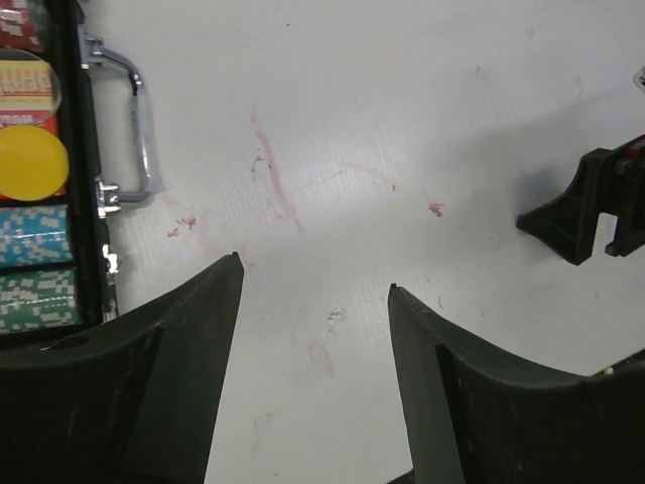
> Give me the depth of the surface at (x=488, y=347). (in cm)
Roughly 8.9 cm from the viewpoint.
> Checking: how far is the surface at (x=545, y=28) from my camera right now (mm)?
428 mm, roughly.
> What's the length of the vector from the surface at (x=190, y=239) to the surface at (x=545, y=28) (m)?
Around 0.435 m, point to point.
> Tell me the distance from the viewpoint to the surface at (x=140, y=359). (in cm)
7.6 cm, roughly.
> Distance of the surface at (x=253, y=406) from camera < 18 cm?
nope
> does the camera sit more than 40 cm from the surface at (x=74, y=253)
nope
